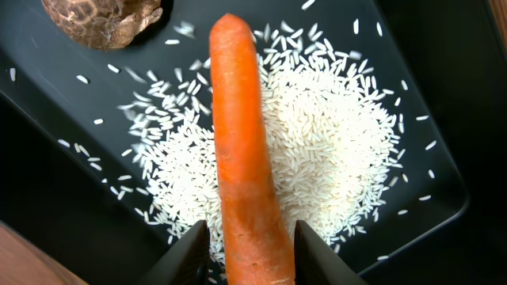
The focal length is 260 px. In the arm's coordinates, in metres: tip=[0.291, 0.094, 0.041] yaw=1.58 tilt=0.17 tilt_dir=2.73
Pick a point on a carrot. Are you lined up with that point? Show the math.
Carrot: at (259, 248)
Spot straight below the gripper: (248, 206)
Error right in the picture ≈ 0.005 m
Error up in the picture ≈ -0.021 m
Picture right, in the arm's axes = (cos(yaw), sin(yaw)) = (cos(1.58), sin(1.58)) = (-0.009, 1.000)
Picture up, in the arm's axes = (-sin(yaw), cos(yaw)) = (-1.000, -0.009)
Move = error right * picture right + error up * picture up = 0.005 * (-0.009, 1.000) + (-0.021) * (-1.000, -0.009) = (0.021, 0.005) m
Target = tip + move = (0.291, 0.094) + (0.021, 0.005) = (0.312, 0.099) m
Length of the move = sqrt(0.021^2 + 0.005^2) = 0.022 m
Lined up (within 0.02 m)? 0.022 >= 0.02, so no
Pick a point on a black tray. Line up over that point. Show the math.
Black tray: at (62, 104)
Spot straight below the gripper: (248, 206)
Error right in the picture ≈ -0.089 m
Error up in the picture ≈ 0.041 m
Picture right, in the arm's axes = (cos(yaw), sin(yaw)) = (cos(1.58), sin(1.58)) = (-0.009, 1.000)
Picture up, in the arm's axes = (-sin(yaw), cos(yaw)) = (-1.000, -0.009)
Move = error right * picture right + error up * picture up = -0.089 * (-0.009, 1.000) + 0.041 * (-1.000, -0.009) = (-0.040, -0.089) m
Target = tip + move = (0.291, 0.094) + (-0.040, -0.089) = (0.251, 0.005) m
Length of the move = sqrt((-0.040)^2 + (-0.089)^2) = 0.098 m
Lined up to begin with (within 0.02 m)? 0.098 >= 0.02, so no
